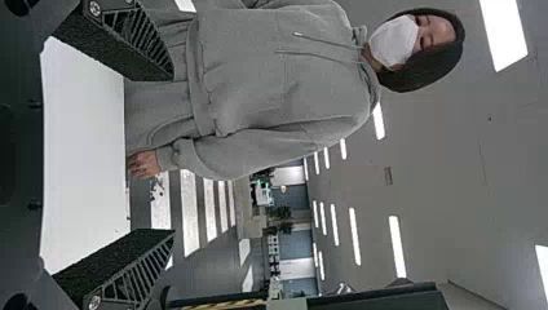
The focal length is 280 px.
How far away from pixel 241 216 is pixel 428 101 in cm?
493.4

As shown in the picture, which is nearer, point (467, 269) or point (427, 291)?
point (427, 291)

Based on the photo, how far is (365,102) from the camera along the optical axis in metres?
0.748

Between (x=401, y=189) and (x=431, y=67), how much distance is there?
3309mm

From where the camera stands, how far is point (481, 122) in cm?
218.3

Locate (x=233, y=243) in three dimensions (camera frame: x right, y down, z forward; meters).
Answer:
(-0.916, 1.825, 5.694)

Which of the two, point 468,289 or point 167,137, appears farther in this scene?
point 468,289

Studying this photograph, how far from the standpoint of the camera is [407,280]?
171.2 cm

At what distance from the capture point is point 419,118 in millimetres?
3127

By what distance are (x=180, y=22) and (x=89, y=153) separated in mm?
406

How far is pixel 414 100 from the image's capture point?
3.201 metres

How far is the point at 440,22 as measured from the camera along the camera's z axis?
70.6cm

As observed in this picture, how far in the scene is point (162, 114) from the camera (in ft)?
2.230

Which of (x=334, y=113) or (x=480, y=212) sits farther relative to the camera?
(x=480, y=212)

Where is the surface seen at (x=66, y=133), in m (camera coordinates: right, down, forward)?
(-0.347, -0.033, 0.455)

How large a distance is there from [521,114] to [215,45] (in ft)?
6.920

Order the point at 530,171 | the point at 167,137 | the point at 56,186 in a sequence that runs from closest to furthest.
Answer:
the point at 56,186, the point at 167,137, the point at 530,171

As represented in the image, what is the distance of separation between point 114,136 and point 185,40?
282mm

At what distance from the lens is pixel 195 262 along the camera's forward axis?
10.774 feet

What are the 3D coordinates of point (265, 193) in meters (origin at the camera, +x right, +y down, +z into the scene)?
(-0.415, 1.273, 9.095)

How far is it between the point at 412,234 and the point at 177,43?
3.658m

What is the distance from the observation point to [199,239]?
3517 mm

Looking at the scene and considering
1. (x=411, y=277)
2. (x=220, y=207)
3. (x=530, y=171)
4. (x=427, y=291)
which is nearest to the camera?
(x=427, y=291)
